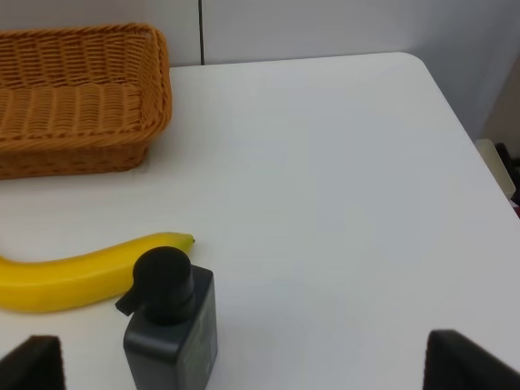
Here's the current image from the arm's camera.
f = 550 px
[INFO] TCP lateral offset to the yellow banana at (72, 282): 123 millimeters to the left.
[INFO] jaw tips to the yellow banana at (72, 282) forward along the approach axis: 275 millimeters.
